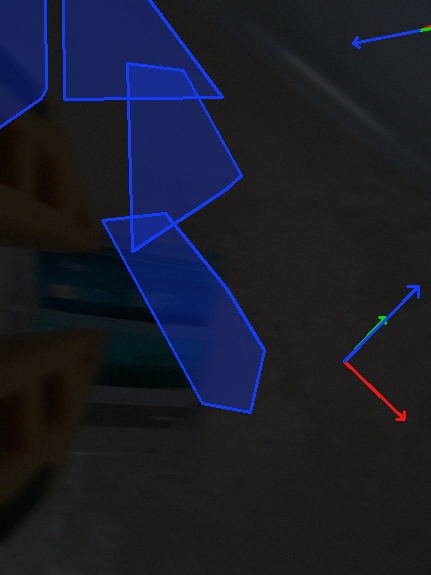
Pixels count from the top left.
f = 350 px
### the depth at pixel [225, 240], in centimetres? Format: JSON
{"result_cm": 26.3}

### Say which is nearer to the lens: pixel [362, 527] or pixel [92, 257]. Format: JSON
{"result": "pixel [92, 257]"}

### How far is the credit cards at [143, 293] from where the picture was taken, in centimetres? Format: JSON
{"result_cm": 17.7}

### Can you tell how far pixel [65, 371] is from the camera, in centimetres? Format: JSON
{"result_cm": 7.0}

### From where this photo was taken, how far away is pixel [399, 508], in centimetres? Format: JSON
{"result_cm": 27.5}

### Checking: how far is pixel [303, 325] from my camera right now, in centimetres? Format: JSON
{"result_cm": 27.3}

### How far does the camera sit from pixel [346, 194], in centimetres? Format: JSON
{"result_cm": 30.6}

